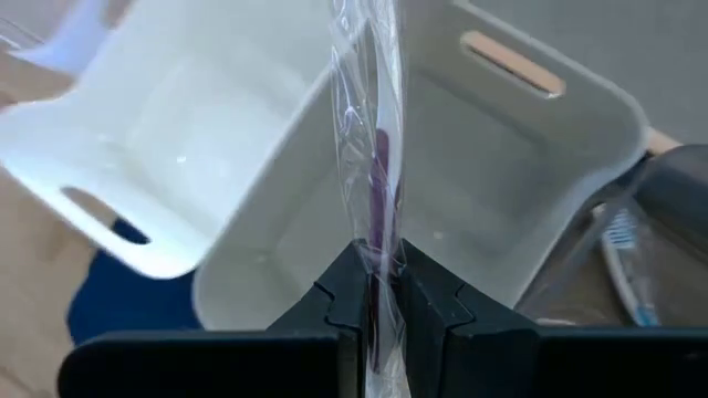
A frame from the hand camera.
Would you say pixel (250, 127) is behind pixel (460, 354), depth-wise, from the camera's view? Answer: Yes.
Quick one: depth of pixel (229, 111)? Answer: Roughly 254 millimeters.
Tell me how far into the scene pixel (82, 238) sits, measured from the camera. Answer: Roughly 262 millimeters.
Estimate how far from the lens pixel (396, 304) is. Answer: Roughly 91 millimeters.
